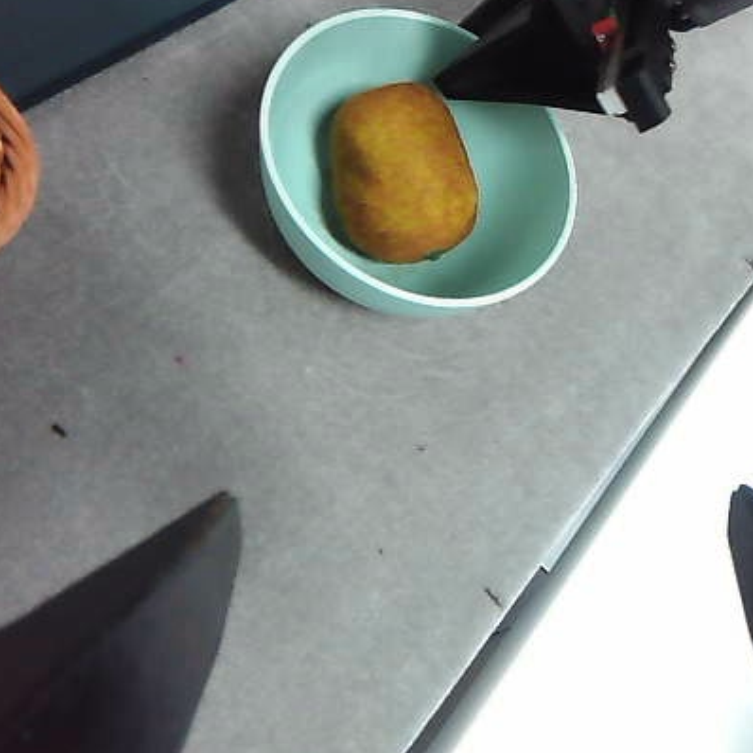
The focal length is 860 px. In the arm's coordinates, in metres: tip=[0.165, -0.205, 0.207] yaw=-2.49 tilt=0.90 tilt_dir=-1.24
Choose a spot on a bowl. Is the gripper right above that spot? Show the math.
Bowl: pixel (362, 50)
Spot straight below the gripper: (278, 649)
Error right in the image ≈ 0.001 m
Error up in the image ≈ 0.212 m
Image right, in the arm's axes = (cos(yaw), sin(yaw)) = (cos(-2.49), sin(-2.49)) = (-0.795, -0.606)
Image up, in the arm's axes = (-sin(yaw), cos(yaw)) = (0.606, -0.795)
Move = error right × image right + error up × image up = 0.001 × (-0.795, -0.606) + 0.212 × (0.606, -0.795) = (0.128, -0.169) m
Target = tip + move = (0.165, -0.205) + (0.128, -0.169) = (0.293, -0.374) m
Distance to move = √(0.128² + (-0.169)²) = 0.212 m
Lined up (within 0.02 m)? 0.212 ≥ 0.02, so no
